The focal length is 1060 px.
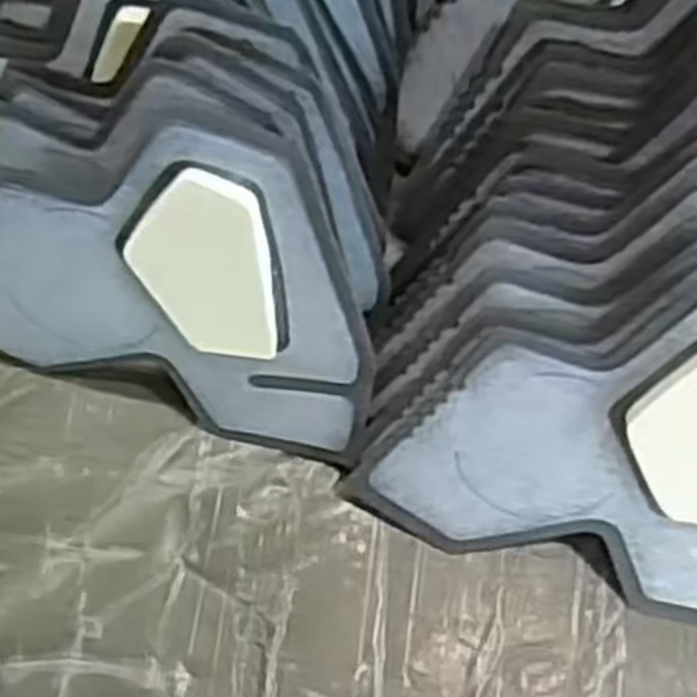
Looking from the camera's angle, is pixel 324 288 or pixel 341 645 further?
pixel 341 645

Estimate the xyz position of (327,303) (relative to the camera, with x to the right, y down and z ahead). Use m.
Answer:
(-0.006, -0.011, 0.278)

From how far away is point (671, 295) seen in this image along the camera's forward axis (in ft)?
0.890

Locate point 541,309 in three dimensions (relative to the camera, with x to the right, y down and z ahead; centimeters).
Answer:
(4.9, -0.9, 28.5)

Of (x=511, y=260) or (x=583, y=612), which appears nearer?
(x=511, y=260)

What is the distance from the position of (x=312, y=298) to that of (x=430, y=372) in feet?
0.135

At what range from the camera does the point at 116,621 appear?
297mm

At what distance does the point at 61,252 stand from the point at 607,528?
169mm

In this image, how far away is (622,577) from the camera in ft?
1.021

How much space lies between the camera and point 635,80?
0.302m

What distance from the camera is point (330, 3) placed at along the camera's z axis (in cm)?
30.1

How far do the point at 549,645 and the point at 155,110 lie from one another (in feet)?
0.610

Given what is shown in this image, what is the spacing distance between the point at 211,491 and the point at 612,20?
0.557 ft

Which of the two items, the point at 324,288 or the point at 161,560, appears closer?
the point at 324,288

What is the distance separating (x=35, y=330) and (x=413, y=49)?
13.9 cm

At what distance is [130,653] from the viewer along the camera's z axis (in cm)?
29.5

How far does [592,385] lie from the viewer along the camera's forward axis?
284 mm

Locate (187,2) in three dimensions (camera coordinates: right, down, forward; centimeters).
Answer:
(-3.9, -8.1, 26.4)

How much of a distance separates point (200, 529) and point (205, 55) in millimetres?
133

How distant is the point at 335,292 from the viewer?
0.276 m

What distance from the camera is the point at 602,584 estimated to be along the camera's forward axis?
1.046 ft
